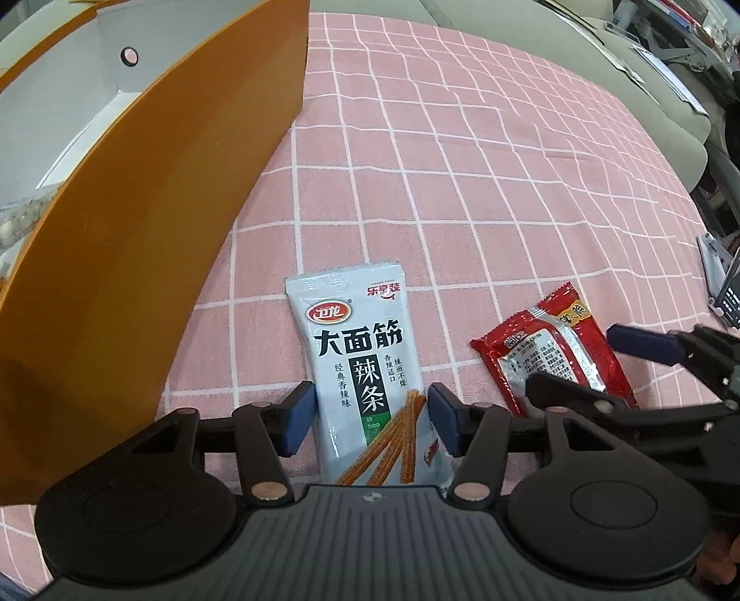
What's the depth of the point at (148, 182) in this frame?
9.6 centimetres
Can you tell how far the point at (314, 65) is from the camera?
27.0 centimetres
Where along the depth axis is the point at (204, 238), counting from the camera?
15.7 centimetres
Am I right that the point at (500, 456) is closer to the camera than the point at (527, 331), or not? Write 1 for yes and 0 for no.
1
Is the point at (99, 326) at less than 3.6 centimetres from the camera? Write 1 for yes and 0 for no.
0
How far does the point at (500, 456) sit from the point at (314, 65)?
34.8 centimetres
i need the depth for the point at (308, 447)
14.7 centimetres
